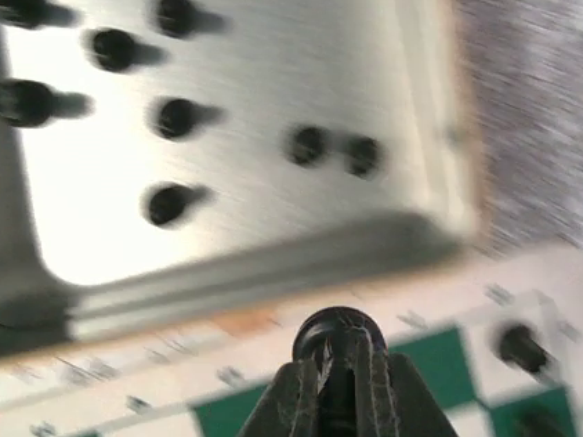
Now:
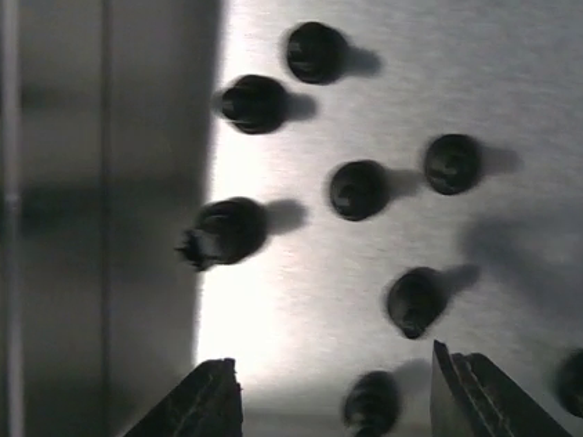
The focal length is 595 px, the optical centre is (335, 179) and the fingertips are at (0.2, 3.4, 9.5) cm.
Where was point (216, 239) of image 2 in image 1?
[15, 102]
